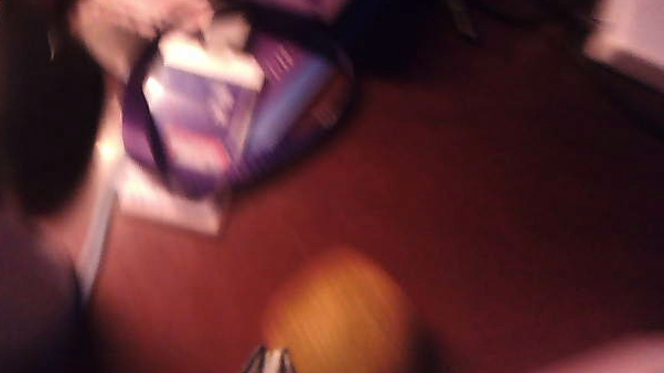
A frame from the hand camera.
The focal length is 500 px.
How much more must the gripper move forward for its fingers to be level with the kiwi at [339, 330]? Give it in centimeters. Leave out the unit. 9.2
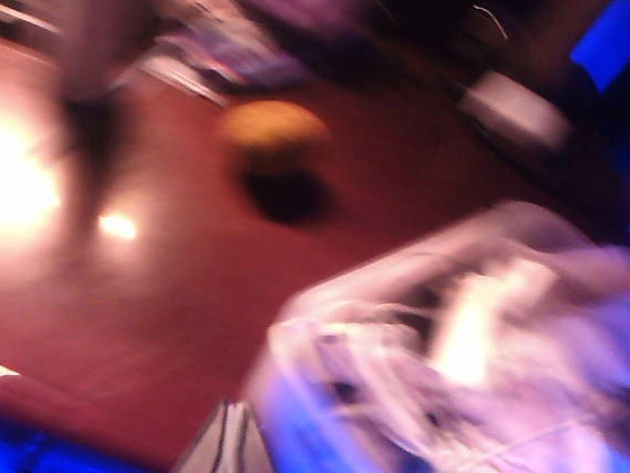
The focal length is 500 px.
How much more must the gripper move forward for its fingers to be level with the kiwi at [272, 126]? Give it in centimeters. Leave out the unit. 29.0
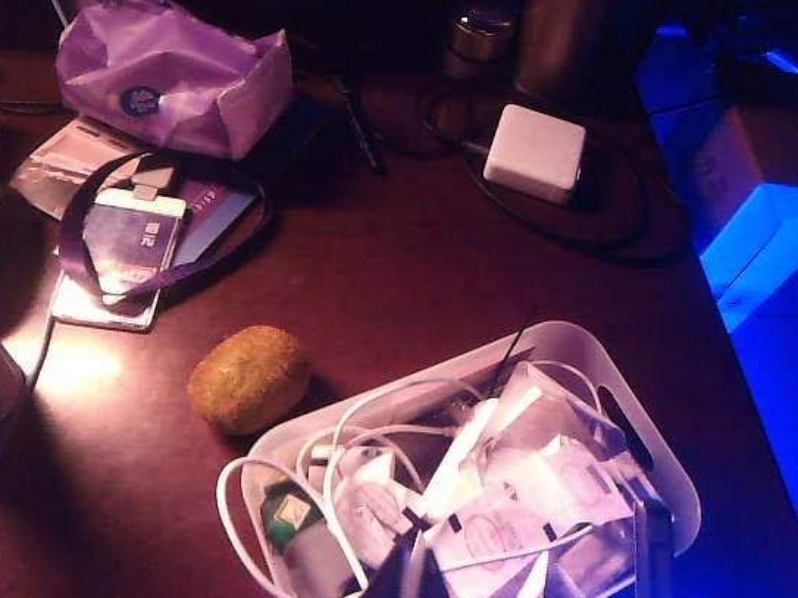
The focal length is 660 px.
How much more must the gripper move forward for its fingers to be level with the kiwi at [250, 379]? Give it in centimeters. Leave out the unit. 25.5
